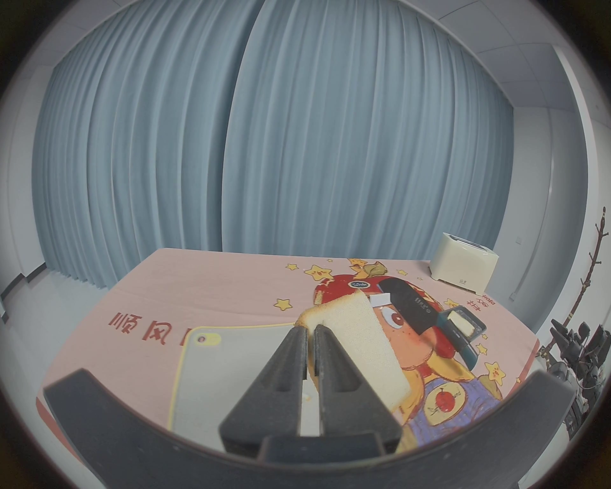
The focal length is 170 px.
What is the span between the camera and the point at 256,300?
1.099 feet

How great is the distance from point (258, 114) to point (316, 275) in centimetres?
90.2

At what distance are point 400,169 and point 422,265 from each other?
73.9 centimetres

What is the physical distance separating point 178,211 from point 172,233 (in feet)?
0.575

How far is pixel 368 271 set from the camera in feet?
1.721

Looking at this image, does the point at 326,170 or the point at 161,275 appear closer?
the point at 161,275

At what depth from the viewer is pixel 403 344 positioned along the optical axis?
10.23 inches

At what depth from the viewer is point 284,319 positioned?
0.298 metres

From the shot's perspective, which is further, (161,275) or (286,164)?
(286,164)

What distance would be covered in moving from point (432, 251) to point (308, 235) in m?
1.184

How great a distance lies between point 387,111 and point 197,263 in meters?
1.308

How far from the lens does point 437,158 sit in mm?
986

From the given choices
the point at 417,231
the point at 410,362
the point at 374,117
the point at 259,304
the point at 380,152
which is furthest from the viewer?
the point at 417,231

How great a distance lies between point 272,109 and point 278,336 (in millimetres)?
1012

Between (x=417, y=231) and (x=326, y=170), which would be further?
(x=417, y=231)

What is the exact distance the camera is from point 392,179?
98.4 cm

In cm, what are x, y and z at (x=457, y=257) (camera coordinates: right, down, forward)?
(52.6, 4.5, 44.9)

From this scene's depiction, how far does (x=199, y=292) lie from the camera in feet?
1.059

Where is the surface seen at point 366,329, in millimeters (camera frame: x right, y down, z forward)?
(36, 50, 88)

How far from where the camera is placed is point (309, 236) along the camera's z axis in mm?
1068

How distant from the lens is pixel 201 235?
92.0 cm

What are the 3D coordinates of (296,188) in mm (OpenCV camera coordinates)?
(-53, -324, 933)

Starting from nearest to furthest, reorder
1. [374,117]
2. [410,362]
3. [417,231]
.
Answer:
[410,362] < [374,117] < [417,231]
